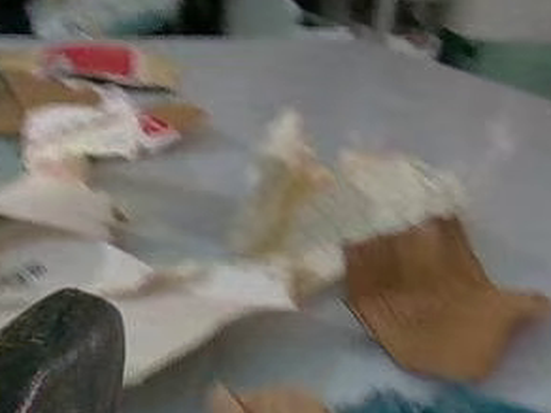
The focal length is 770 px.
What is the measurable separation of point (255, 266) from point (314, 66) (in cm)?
52.0

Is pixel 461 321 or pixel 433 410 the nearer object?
pixel 433 410

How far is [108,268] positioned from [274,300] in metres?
0.08

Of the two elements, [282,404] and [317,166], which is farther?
[317,166]

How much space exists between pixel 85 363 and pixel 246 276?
0.799 ft

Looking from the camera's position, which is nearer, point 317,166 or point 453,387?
point 453,387

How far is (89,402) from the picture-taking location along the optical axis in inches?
3.40

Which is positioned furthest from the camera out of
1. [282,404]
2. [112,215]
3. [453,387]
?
[112,215]

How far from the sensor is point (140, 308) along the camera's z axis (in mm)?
305

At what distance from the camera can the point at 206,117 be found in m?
0.54

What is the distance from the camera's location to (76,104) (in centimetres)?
51.2

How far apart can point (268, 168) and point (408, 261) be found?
0.265 ft

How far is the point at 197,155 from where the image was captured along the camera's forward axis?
499 mm

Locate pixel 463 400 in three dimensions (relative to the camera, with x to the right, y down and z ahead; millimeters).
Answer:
(66, 69, 266)

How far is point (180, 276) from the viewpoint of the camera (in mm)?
333

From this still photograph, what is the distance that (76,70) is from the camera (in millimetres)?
627

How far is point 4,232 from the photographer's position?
35.1 centimetres

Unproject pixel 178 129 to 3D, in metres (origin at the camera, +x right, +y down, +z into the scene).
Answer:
(-0.065, -0.051, 0.518)

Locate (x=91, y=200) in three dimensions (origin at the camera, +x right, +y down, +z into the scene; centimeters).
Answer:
(-8.7, -0.3, 36.8)

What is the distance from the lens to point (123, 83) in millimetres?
635

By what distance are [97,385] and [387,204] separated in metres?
0.32

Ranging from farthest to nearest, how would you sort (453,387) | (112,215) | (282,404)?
(112,215) → (453,387) → (282,404)

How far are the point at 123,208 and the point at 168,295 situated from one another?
0.10 metres
